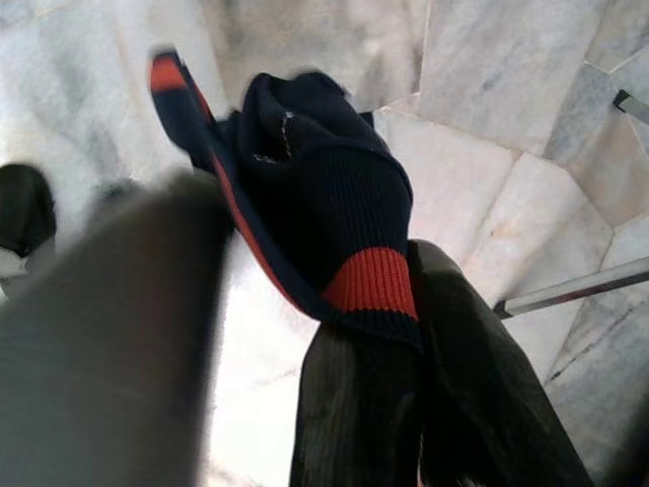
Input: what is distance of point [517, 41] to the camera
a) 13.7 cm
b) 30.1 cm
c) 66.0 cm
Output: c
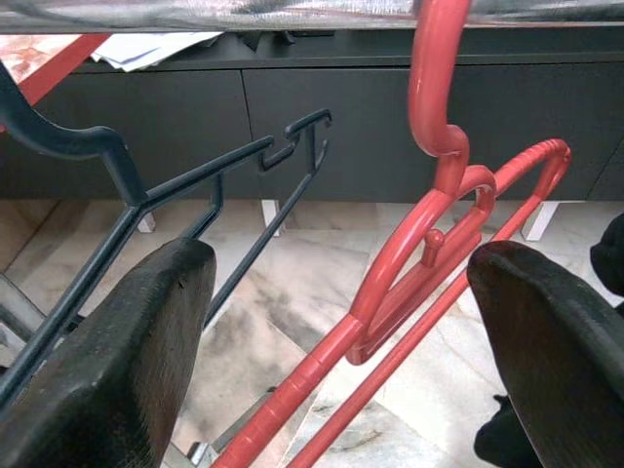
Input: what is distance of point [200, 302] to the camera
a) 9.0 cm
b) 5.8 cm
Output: a
